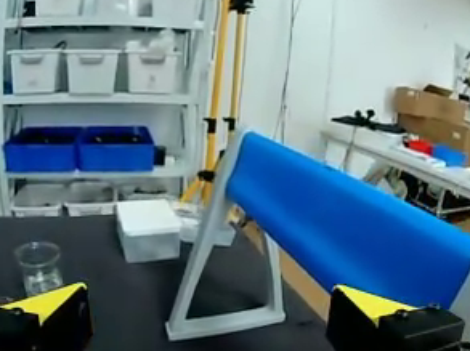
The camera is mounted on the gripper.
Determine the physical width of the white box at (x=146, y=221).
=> around 103 mm
